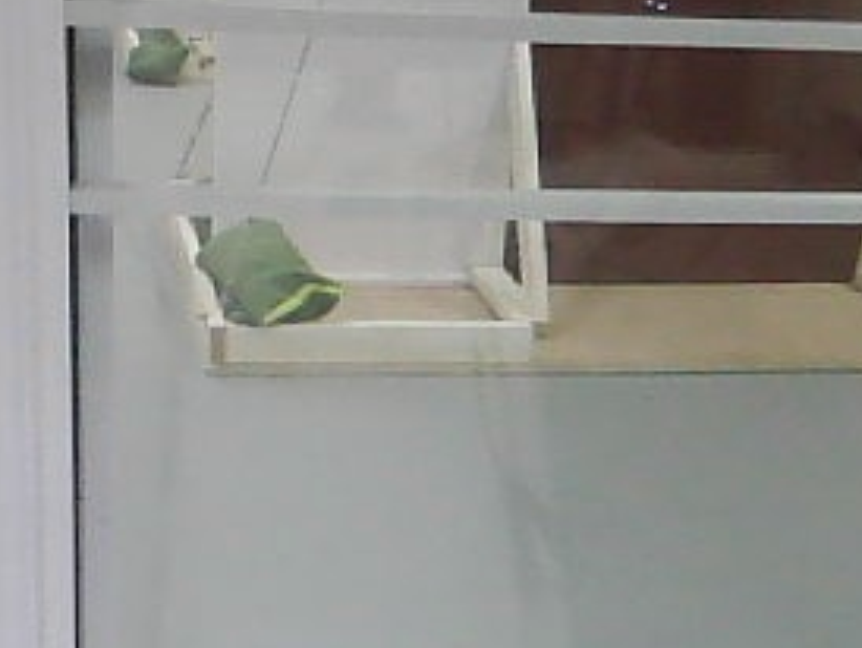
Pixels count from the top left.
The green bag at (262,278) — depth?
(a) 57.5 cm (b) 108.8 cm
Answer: (a)
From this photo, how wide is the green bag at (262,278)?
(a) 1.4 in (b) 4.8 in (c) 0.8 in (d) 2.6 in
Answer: (a)
